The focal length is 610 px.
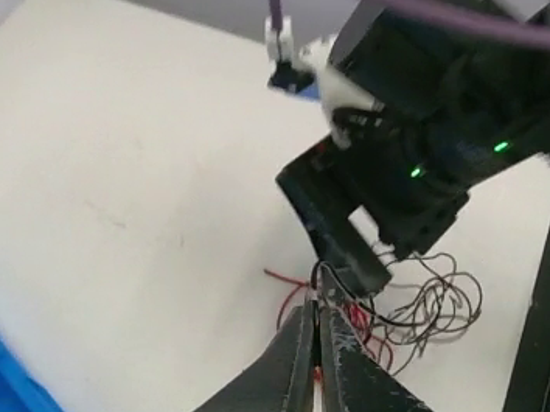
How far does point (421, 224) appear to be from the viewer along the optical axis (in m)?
0.374

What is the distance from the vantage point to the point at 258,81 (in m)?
0.734

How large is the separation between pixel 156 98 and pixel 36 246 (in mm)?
216

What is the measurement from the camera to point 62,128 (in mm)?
706

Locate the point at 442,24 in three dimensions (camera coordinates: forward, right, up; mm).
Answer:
(263, 72, 78)

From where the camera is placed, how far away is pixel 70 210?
65.0 cm

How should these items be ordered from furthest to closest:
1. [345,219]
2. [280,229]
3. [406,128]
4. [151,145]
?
[151,145]
[280,229]
[345,219]
[406,128]

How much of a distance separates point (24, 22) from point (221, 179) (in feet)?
1.143

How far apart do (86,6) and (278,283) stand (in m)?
0.458

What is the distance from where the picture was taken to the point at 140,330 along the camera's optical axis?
0.577 metres

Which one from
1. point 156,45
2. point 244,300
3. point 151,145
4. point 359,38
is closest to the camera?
point 359,38

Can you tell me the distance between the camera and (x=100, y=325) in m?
0.581

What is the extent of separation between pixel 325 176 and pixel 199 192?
0.299 meters

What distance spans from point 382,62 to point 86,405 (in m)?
0.413

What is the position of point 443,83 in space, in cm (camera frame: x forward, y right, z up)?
(28.9, 8.1, 5.8)

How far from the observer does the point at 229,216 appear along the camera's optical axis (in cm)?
63.8

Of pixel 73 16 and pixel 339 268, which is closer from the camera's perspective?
pixel 339 268

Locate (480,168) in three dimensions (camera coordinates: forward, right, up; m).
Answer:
(0.315, 0.109, 0.020)

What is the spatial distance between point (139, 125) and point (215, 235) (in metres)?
0.170

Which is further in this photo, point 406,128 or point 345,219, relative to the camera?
point 345,219

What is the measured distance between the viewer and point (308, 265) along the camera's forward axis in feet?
1.987

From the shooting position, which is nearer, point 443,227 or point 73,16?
point 443,227

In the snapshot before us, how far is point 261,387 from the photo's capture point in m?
0.091
